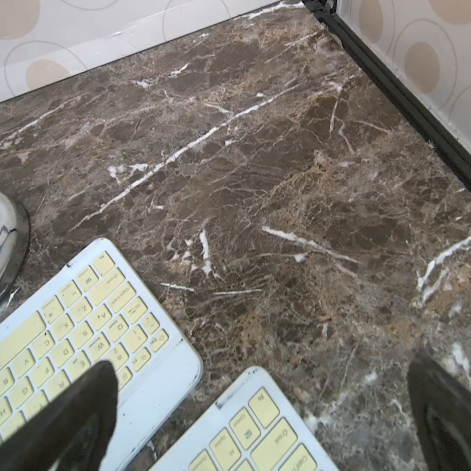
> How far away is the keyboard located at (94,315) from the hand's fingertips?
approximately 19.7 centimeters
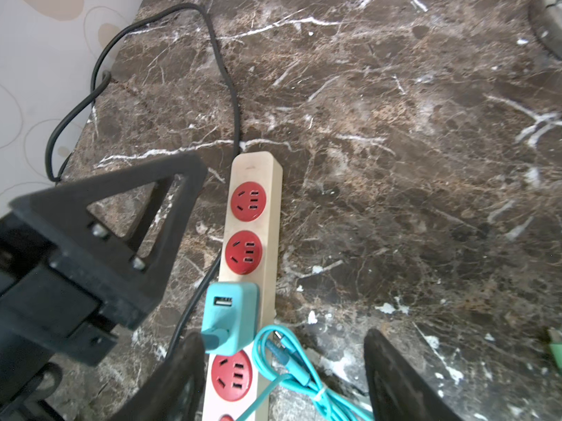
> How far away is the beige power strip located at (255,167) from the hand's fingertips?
approximately 16.5 centimeters
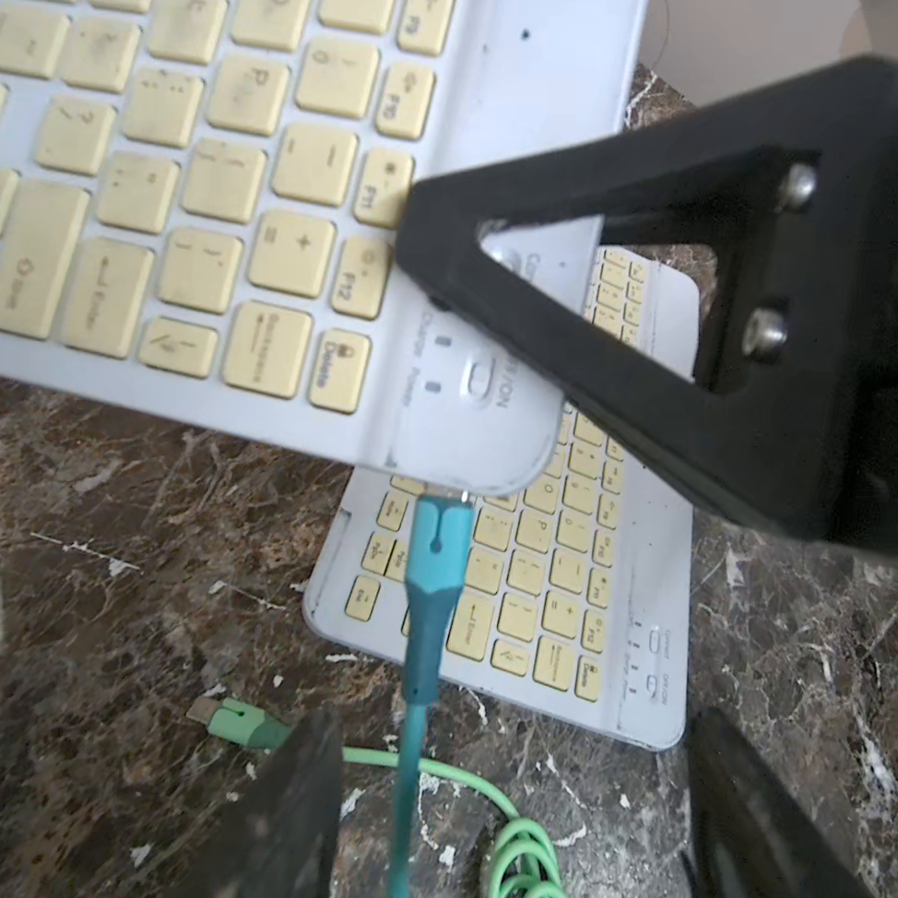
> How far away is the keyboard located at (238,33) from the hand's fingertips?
approximately 13.0 centimeters
